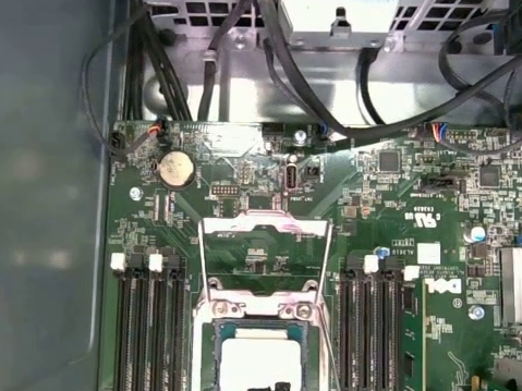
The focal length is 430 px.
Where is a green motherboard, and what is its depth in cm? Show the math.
Pixel: (274, 258)
Endpoints: (104, 290), (506, 304)
Apparent size = sqrt((506 - 104)^2 + (304 - 290)^2) = 402 px
Actual size: about 22.7 cm
Depth = focal length * actual size / apparent size = 430 * 22.7 / 402 = 24.3 cm
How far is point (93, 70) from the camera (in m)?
0.229
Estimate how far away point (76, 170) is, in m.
0.213
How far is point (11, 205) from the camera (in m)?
0.156
